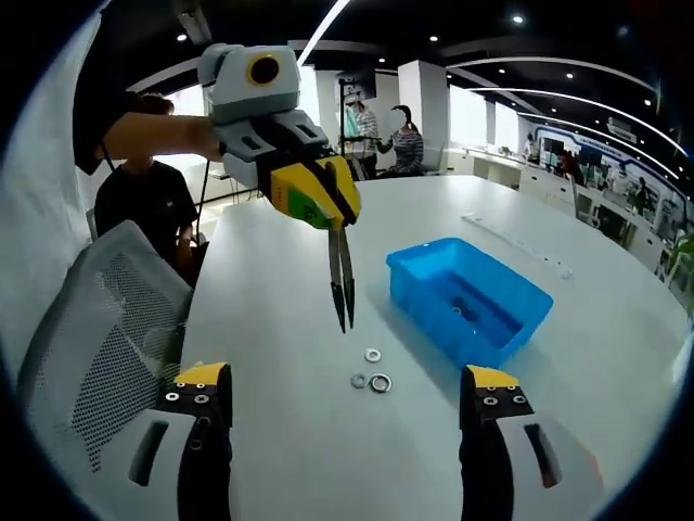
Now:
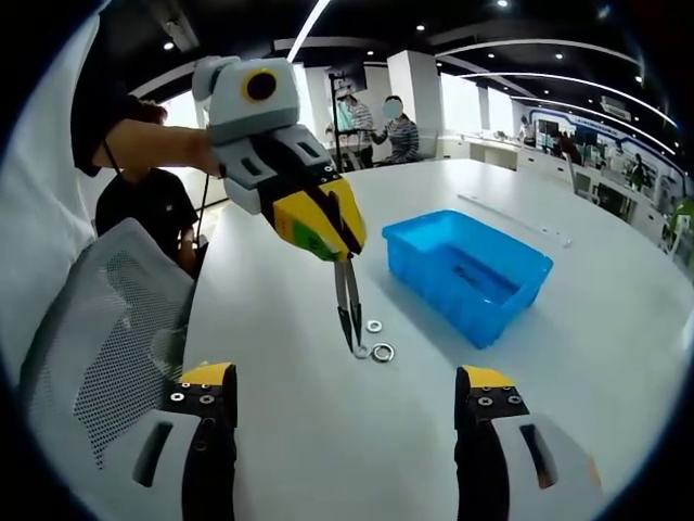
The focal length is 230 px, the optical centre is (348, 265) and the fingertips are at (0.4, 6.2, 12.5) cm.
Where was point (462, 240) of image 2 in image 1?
[465, 269]
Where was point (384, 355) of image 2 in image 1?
[381, 386]
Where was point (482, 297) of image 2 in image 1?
[482, 332]
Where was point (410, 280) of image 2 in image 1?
[411, 310]
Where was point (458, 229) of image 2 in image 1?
[461, 258]
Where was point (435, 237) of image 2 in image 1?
[438, 264]
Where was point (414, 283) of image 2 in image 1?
[415, 314]
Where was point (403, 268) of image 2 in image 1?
[405, 298]
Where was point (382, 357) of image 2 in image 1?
[379, 388]
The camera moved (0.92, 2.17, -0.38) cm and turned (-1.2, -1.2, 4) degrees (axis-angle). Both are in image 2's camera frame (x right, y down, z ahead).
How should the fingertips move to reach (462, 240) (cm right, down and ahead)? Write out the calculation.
In image 1: (465, 269)
Lens distortion: too large to triangulate
Depth ≈ 28.3 cm
Right of the camera ≈ 15.4 cm
Down from the camera ≈ -3.4 cm
Offset = (right, down, depth) - fingertips = (15.4, -3.4, 28.3) - (0.4, 6.2, 12.5) = (15.0, -9.6, 15.8) cm
Would closing now pinch that exact spot? no
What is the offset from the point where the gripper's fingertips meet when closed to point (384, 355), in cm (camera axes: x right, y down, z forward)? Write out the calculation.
In image 1: (381, 386)
Lens distortion: too large to triangulate
Depth ≈ 17.9 cm
Right of the camera ≈ 3.0 cm
Down from the camera ≈ 7.4 cm
Offset = (right, down, depth) - fingertips = (3.0, 7.4, 17.9) - (0.4, 6.2, 12.5) = (2.6, 1.2, 5.4) cm
Would closing now pinch that exact spot? no
